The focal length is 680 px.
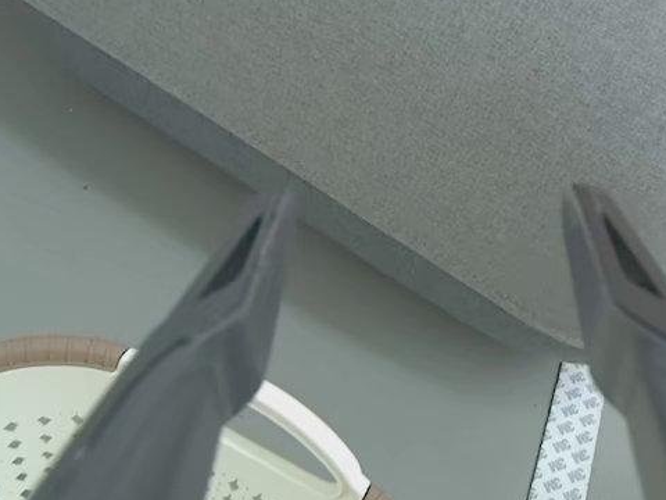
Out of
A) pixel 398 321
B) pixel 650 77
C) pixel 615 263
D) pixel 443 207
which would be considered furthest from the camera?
pixel 398 321

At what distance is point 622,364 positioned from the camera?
0.275ft

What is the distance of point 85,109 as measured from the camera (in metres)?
0.537

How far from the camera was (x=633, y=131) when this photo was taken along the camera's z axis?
0.305 m

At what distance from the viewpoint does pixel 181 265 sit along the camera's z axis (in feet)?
1.586

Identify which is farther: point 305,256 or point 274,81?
point 305,256

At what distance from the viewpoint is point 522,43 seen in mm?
304

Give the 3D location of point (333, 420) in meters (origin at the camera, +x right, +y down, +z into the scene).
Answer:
(0.002, 0.106, 0.452)

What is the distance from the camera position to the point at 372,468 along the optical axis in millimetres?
440

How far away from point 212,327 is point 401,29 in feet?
0.887

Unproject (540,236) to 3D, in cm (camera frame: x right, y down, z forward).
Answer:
(11.2, -0.6, 36.2)

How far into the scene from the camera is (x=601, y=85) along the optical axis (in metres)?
0.300

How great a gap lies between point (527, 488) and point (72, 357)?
31.2 cm

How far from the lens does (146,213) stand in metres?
0.499

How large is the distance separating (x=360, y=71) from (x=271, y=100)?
0.066m

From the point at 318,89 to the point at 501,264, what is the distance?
0.145m

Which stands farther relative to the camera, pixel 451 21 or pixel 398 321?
pixel 398 321

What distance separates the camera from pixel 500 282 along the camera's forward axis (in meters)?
0.400

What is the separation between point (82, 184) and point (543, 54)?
0.339 metres

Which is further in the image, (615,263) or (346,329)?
(346,329)

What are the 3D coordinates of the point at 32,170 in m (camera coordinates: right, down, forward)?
(-0.208, -0.057, 0.494)

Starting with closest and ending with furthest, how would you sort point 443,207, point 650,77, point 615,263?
1. point 615,263
2. point 650,77
3. point 443,207

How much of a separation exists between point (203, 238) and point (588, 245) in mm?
427
